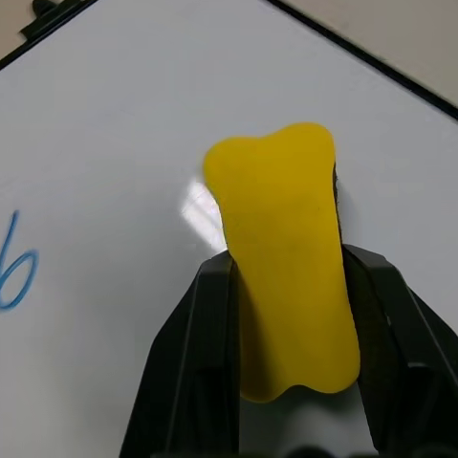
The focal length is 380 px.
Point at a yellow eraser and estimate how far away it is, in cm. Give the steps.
Location: (271, 183)
Endpoints: (266, 136), (298, 384)
Size in the image = √((298 − 266)² + (384 − 136)²) = 250 px
True size ≈ 6.2 cm
Distance from the camera = focal length × true size / size in the image = 380 × 6.2 / 250 = 9.4 cm
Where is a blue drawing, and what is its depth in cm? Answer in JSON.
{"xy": [1, 276], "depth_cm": 12.7}
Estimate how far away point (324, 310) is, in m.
0.086
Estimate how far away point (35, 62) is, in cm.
16.3
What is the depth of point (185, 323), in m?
0.070
